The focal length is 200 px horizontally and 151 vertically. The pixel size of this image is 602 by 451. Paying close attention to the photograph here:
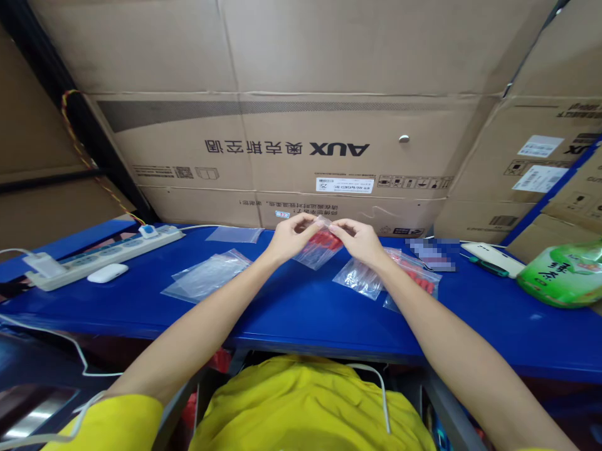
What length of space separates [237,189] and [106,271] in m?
0.38

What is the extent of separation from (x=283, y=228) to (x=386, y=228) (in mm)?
368

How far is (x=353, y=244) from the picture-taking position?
0.35m

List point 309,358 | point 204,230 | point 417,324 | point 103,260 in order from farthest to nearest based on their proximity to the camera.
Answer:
point 204,230, point 103,260, point 309,358, point 417,324

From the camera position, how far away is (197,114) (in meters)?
0.46

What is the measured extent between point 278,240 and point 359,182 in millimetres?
292

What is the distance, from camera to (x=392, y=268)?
1.061 ft

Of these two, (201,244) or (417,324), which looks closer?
(417,324)

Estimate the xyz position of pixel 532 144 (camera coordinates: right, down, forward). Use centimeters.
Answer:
(50.4, -23.2, 40.8)

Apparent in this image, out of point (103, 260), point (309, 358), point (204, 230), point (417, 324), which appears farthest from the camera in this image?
point (204, 230)

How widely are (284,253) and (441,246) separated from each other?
0.49 metres

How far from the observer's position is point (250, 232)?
63.1 cm

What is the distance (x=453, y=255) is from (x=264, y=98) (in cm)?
66.7

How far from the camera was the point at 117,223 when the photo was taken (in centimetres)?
70.3

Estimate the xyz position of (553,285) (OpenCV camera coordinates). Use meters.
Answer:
(0.481, 0.151, 0.350)

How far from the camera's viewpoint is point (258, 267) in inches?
13.42

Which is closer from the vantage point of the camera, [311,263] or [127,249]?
[311,263]

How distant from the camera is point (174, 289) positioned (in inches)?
16.54

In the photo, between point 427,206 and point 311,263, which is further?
point 427,206

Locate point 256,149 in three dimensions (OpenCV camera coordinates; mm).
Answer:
(-105, -238, 485)

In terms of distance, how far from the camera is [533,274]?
38.4 centimetres

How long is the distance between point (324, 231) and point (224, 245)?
314mm

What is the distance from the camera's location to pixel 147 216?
692 mm
